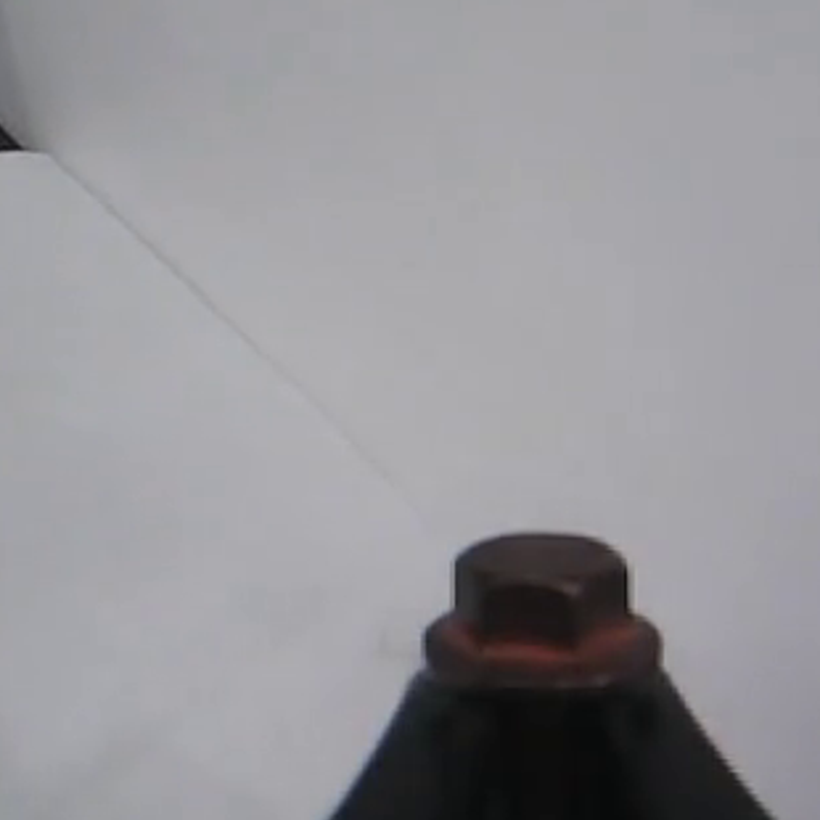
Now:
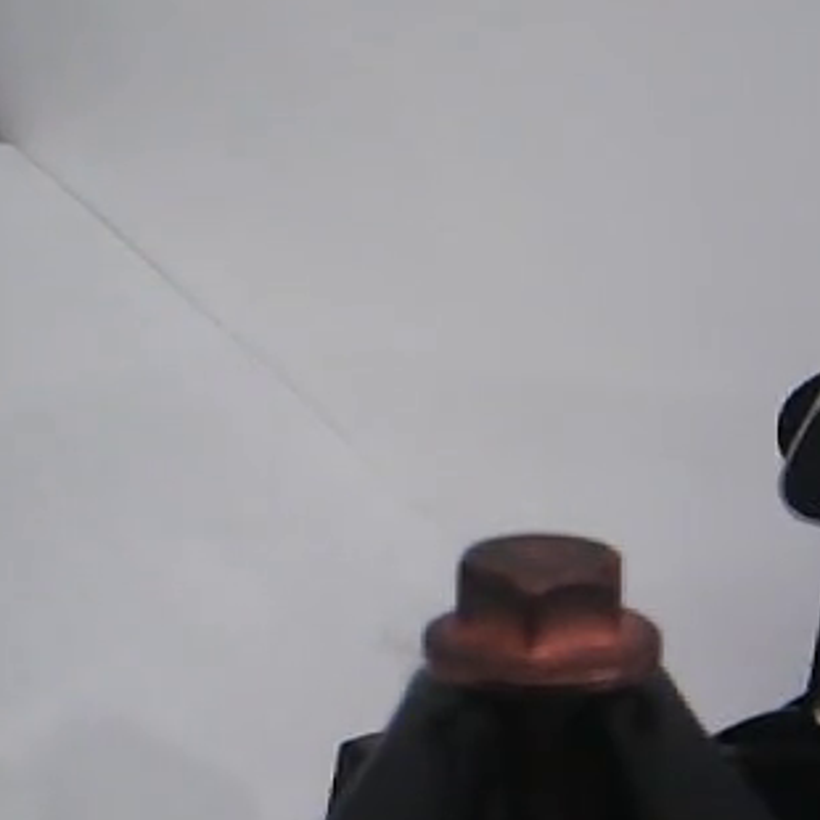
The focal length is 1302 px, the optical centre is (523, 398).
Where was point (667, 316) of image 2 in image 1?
[747, 389]
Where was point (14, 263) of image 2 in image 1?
[44, 293]
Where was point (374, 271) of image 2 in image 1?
[429, 317]
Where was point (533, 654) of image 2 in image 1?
moved
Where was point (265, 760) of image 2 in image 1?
out of view
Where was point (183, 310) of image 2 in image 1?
[221, 342]
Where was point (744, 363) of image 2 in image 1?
out of view
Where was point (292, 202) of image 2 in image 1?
[344, 238]
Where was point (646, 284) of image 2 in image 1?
[726, 354]
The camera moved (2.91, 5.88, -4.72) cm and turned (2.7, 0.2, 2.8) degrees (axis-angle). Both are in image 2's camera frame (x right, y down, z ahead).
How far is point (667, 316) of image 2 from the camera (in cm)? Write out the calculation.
In image 1: (747, 389)
Lens distortion: small
Without the rotation = (747, 389) rotated by (-2.7, -0.2, -2.8) degrees = (743, 440)
Disparity in y = 440 − 316 = 124 px
Pixels from centre = 440 − 398 = 42 px
Depth = (focal length × move down − pixels from centre × move ahead) ÷ disparity = (1302 × 5.88 − 42 × (-4.72)) ÷ 124 = (7655.76 − (-198.24)) ÷ 124 = 7854 ÷ 124 = 63.3 cm
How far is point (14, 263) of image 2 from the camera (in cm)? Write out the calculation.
In image 1: (44, 293)
Lens distortion: small
Without the rotation = (44, 293) rotated by (-2.7, -0.2, -2.8) degrees = (37, 378)
Disparity in y = 378 − 263 = 115 px
Pixels from centre = 378 − 398 = -20 px
Depth = (focal length × move down − pixels from centre × move ahead) ÷ disparity = (1302 × 5.88 − (-20) × (-4.72)) ÷ 115 = (7655.76 − 94.4) ÷ 115 = 7561.36 ÷ 115 = 65.8 cm
